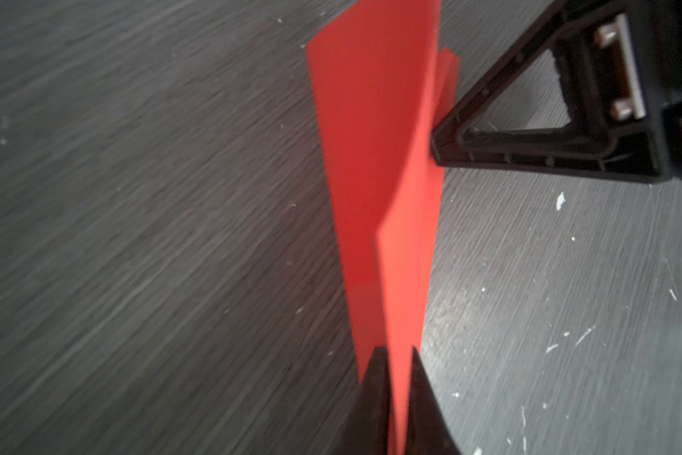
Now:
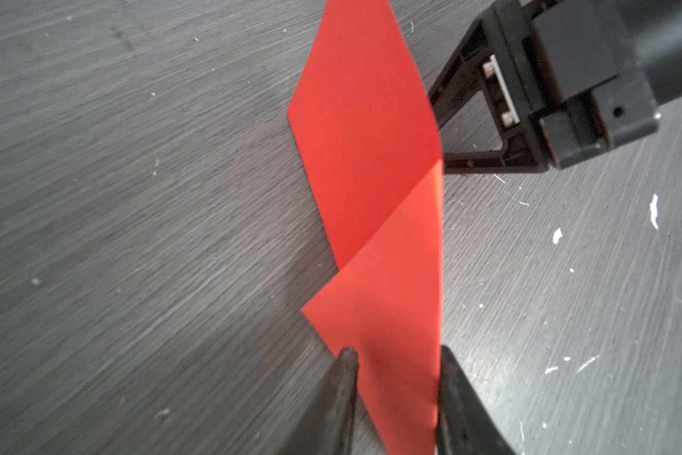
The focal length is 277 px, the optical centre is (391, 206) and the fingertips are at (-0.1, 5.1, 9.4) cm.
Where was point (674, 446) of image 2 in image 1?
[652, 399]
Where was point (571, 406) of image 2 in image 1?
[569, 381]
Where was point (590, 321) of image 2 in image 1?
[588, 291]
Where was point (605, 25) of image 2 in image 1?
out of view
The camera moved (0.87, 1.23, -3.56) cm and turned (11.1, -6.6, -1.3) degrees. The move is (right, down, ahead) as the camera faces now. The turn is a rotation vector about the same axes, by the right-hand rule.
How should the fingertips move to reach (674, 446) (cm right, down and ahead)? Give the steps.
Match in image 1: (652, 399)
Lens distortion: small
With the camera's turn undone = (652, 399) rotated by (-11.1, 6.6, 1.3) degrees = (779, 542)
Parallax in x = 779 - 674 = 105 px
Pixels from centre = 779 - 391 = 388 px
Depth = (focal length × move right - pixels from centre × move ahead) / parallax = (277 × 0.87 - 388 × (-3.56)) / 105 = (240.99 - (-1381.28)) / 105 = 1622.27 / 105 = 15.5 cm
Right of the camera ≈ 15.9 cm
Down from the camera ≈ 12.7 cm
Offset = (right, down, depth) - fingertips = (15.9, 12.7, 15.5) - (-0.1, 5.1, 9.4) = (16.0, 7.6, 6.1) cm
If I closed now, would that point be between the fingertips? no
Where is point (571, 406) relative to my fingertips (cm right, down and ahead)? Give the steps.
Match in image 1: (569, 381)
Lens distortion: small
With the camera's turn undone = (569, 381) rotated by (-11.1, 6.6, 1.3) degrees = (650, 498)
Parallax in y = 498 - 406 = 92 px
Pixels from centre = 498 - 206 = 292 px
Depth = (focal length × move down - pixels from centre × move ahead) / parallax = (277 × 1.23 - 292 × (-3.56)) / 92 = (340.71 - (-1039.52)) / 92 = 1380.23 / 92 = 15.0 cm
Right of the camera ≈ 9.8 cm
Down from the camera ≈ 10.2 cm
Offset = (right, down, depth) - fingertips = (9.8, 10.2, 15.0) - (-0.1, 5.1, 9.4) = (9.9, 5.1, 5.6) cm
If I closed now, would that point be between the fingertips? no
